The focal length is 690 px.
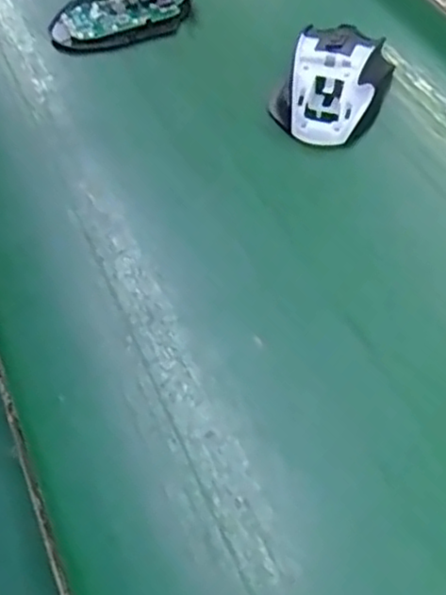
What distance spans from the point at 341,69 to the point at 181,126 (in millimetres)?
117

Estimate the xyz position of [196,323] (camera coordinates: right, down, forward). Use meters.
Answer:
(-0.014, 0.014, 0.388)

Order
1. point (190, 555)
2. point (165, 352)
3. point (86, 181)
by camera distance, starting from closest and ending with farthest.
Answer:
point (190, 555) → point (165, 352) → point (86, 181)

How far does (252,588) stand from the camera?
0.32 metres

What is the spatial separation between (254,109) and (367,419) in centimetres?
23.8

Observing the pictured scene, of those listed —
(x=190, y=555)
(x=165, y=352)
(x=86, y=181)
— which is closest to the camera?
(x=190, y=555)

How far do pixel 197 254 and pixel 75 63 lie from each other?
222 millimetres

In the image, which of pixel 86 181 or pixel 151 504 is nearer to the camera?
pixel 151 504

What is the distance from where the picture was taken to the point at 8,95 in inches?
20.45

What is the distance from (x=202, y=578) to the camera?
1.051 ft

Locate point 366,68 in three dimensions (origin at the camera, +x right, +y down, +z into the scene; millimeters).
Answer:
(98, -157, 452)

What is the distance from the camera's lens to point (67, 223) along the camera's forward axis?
441 millimetres

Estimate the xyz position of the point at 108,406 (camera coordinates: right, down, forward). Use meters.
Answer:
(-0.059, 0.056, 0.373)

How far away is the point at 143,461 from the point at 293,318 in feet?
0.35

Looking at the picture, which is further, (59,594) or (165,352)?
(165,352)

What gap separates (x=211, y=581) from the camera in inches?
12.58

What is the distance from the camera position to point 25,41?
54.8 cm

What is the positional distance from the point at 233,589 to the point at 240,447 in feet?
0.21

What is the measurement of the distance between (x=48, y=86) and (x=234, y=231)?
0.676 ft

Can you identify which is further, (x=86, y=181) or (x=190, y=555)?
(x=86, y=181)

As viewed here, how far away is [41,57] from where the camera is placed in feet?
1.74

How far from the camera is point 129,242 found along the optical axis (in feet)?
1.39

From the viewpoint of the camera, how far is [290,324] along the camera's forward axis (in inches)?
14.84
